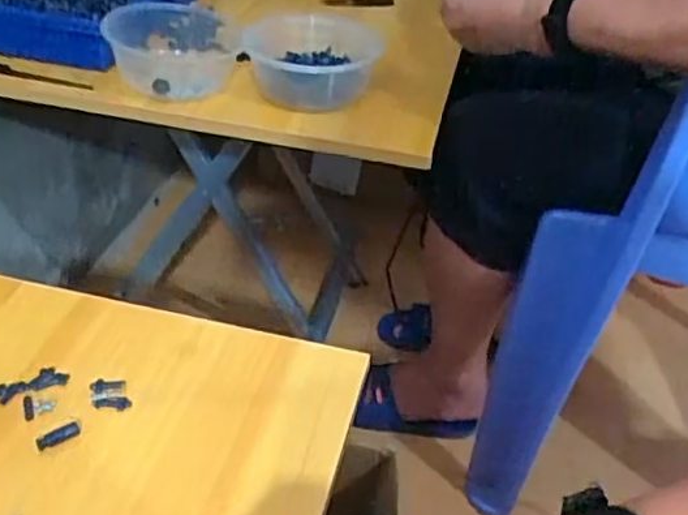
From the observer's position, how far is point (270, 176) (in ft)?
3.983

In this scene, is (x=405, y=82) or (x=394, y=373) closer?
(x=405, y=82)

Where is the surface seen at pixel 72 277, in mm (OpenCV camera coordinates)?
(-433, 31, 1221)

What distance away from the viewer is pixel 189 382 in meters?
0.467

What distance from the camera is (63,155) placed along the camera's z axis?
44.10 inches

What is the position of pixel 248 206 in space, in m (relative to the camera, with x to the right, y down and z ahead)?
(-0.154, -0.082, 1.233)

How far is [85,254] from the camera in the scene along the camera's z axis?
4.028 ft

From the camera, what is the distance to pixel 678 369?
1.223 meters

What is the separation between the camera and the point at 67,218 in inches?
46.30

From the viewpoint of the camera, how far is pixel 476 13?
0.661m

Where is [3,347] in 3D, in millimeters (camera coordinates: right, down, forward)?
(-209, 55, 470)

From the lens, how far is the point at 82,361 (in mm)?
465

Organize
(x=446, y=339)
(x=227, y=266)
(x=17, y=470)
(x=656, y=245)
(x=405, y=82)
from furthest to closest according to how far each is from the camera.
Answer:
(x=227, y=266) → (x=446, y=339) → (x=405, y=82) → (x=656, y=245) → (x=17, y=470)

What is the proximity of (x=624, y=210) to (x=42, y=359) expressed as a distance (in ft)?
1.778

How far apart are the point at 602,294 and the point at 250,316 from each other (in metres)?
0.634

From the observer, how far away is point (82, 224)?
1.206 m

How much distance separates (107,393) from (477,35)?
1.439ft

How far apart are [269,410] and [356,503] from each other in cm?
34.1

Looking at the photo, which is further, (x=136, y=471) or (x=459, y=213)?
(x=459, y=213)

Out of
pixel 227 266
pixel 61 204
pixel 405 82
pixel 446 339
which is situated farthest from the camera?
pixel 227 266

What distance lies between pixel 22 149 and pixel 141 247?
0.976 ft

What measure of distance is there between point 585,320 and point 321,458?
490mm

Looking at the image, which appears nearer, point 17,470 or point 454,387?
point 17,470
